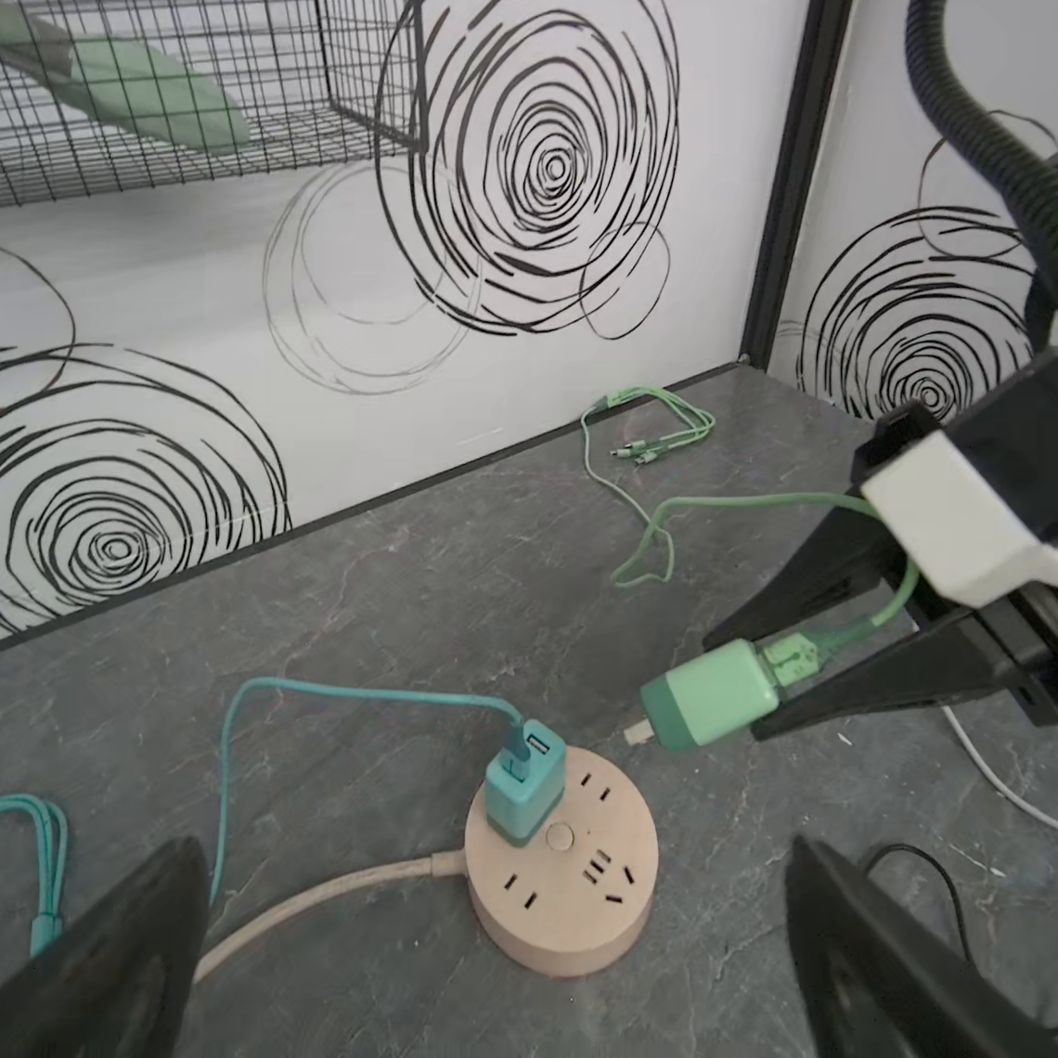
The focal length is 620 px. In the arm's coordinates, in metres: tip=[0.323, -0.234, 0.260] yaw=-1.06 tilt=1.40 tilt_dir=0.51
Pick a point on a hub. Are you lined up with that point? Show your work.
Hub: pixel (561, 870)
Where the gripper would land if lowered straight down: below the image
Error right in the image ≈ 0.029 m
Error up in the image ≈ 0.105 m
Image right, in the arm's axes = (cos(yaw), sin(yaw)) = (cos(-1.06), sin(-1.06)) = (0.489, -0.872)
Image up, in the arm's axes = (-sin(yaw), cos(yaw)) = (0.872, 0.489)
Move = error right × image right + error up × image up = 0.029 × (0.489, -0.872) + 0.105 × (0.872, 0.489) = (0.106, 0.026) m
Goal = tip + move = (0.323, -0.234) + (0.106, 0.026) = (0.429, -0.208) m
Length of the move = √(0.106² + 0.026²) = 0.109 m
Lined up (within 0.02 m)? 0.109 ≥ 0.02, so no
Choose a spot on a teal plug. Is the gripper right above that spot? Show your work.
Teal plug: pixel (522, 782)
Where the gripper would land if lowered straight down: below the image
Error right in the image ≈ 0.010 m
Error up in the image ≈ 0.123 m
Image right, in the arm's axes = (cos(yaw), sin(yaw)) = (cos(-1.06), sin(-1.06)) = (0.489, -0.872)
Image up, in the arm's axes = (-sin(yaw), cos(yaw)) = (0.872, 0.489)
Move = error right × image right + error up × image up = 0.010 × (0.489, -0.872) + 0.123 × (0.872, 0.489) = (0.112, 0.051) m
Goal = tip + move = (0.323, -0.234) + (0.112, 0.051) = (0.435, -0.183) m
Length of the move = √(0.112² + 0.051²) = 0.123 m
Lined up (within 0.02 m)? 0.123 ≥ 0.02, so no
